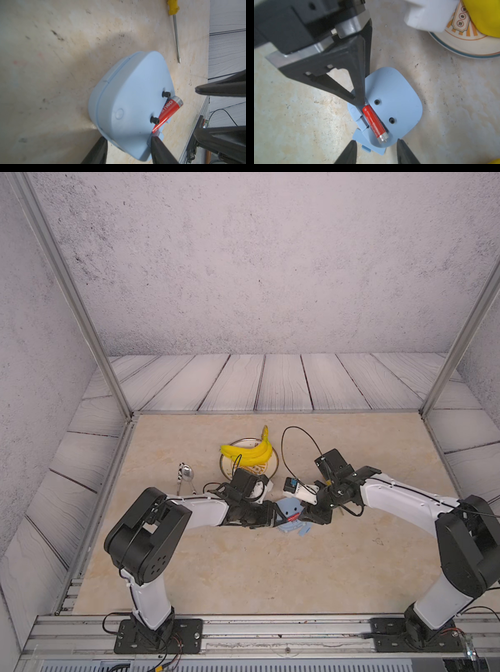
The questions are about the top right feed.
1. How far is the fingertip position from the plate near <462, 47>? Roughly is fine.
Estimated at 19 cm.
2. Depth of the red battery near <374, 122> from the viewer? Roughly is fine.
I'd estimate 12 cm.
